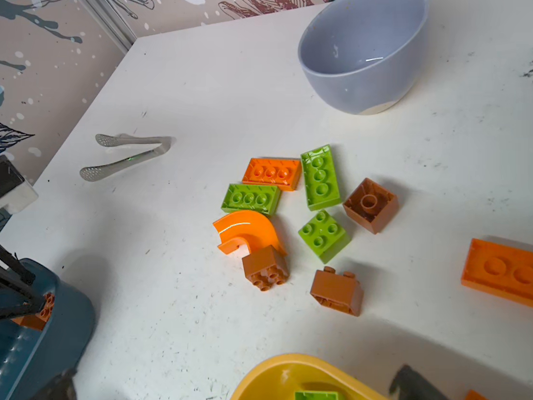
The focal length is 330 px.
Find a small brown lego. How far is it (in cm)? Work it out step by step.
Location: (372, 205)
Edges: (353, 192), (390, 219)
Size in the image = sqrt((390 - 353)^2 + (219 - 192)^2) = 46 px
Physical size: about 3.7 cm
Depth = focal length * physical size / size in the image = 330 * 3.7 / 46 = 26.5 cm
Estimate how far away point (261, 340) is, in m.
0.288
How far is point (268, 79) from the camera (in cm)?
46.3
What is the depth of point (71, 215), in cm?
55.1
